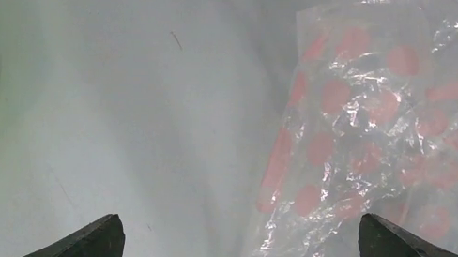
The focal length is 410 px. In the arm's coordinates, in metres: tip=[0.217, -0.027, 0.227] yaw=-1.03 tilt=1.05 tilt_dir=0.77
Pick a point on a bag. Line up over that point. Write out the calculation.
Bag: at (441, 128)
Where the gripper would land: (331, 225)
Gap right in the picture: about 0.090 m
Gap up in the picture: about 0.078 m
Picture right, in the arm's axes = (cos(yaw), sin(yaw)) = (cos(-1.03), sin(-1.03)) = (0.515, -0.857)
Picture up, in the arm's axes = (-sin(yaw), cos(yaw)) = (0.857, 0.515)
Move = gap right * picture right + gap up * picture up = 0.090 * (0.515, -0.857) + 0.078 * (0.857, 0.515) = (0.113, -0.037) m
New position = tip + move = (0.217, -0.027) + (0.113, -0.037) = (0.330, -0.064) m
Length of the move = sqrt(0.113^2 + (-0.037)^2) = 0.119 m
Lined up before moving (within 0.02 m)? 0.119 >= 0.02, so no
